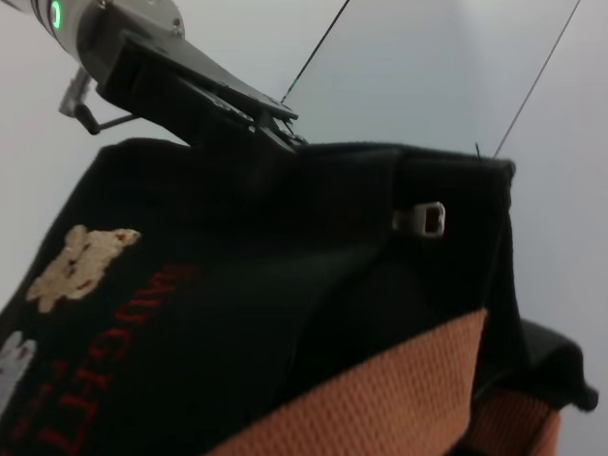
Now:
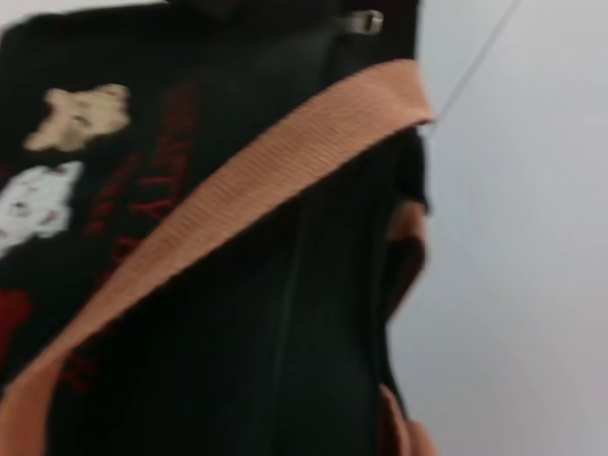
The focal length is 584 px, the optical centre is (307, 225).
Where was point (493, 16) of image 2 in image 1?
[507, 121]
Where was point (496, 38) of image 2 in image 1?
[512, 141]
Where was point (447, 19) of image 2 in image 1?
[462, 126]
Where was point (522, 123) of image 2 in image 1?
[547, 223]
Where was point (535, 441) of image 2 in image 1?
out of view
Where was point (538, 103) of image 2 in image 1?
[561, 202]
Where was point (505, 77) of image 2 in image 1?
[525, 179]
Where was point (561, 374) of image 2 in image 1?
out of view
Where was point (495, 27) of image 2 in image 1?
[510, 131]
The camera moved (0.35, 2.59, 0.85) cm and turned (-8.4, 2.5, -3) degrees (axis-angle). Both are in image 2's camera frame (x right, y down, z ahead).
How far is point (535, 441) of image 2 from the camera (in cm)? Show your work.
In image 1: out of view, so can't triangulate
Depth by eye ~ 51.9 cm
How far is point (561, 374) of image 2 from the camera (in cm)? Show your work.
In image 1: out of view, so can't triangulate
Depth by eye ~ 53.2 cm
